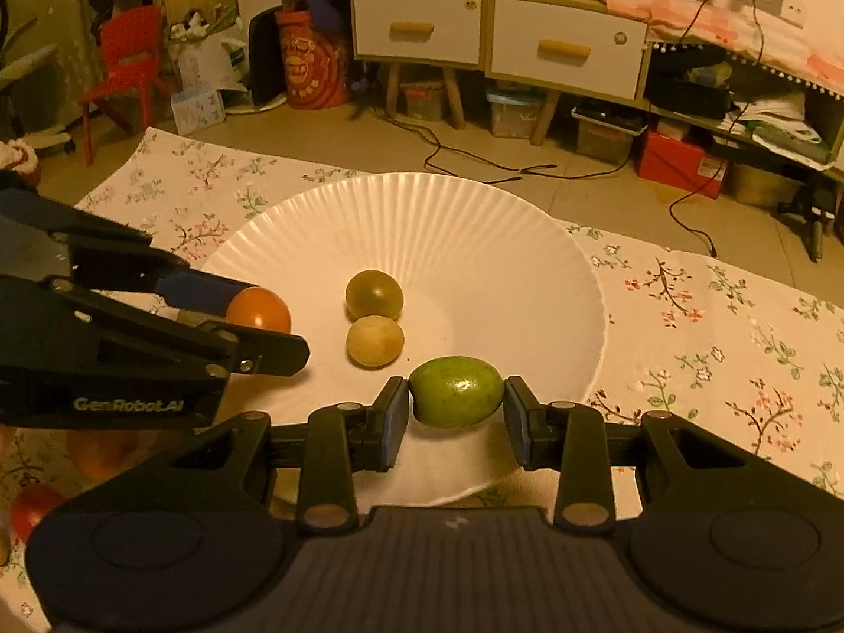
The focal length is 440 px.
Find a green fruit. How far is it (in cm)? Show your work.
Position in the image: (457, 399)
Edge pixels: (456, 356), (456, 429)
Size in the image = 429 - 356 = 73 px
Actual size: about 2.1 cm
Depth = focal length * actual size / size in the image = 440 * 2.1 / 73 = 12.7 cm
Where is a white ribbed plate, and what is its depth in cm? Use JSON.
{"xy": [488, 232], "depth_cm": 20.6}
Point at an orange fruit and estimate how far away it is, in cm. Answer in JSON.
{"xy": [259, 310], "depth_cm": 14.6}
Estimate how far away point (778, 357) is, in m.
0.176
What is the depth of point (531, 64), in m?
0.773
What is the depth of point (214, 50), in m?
1.002
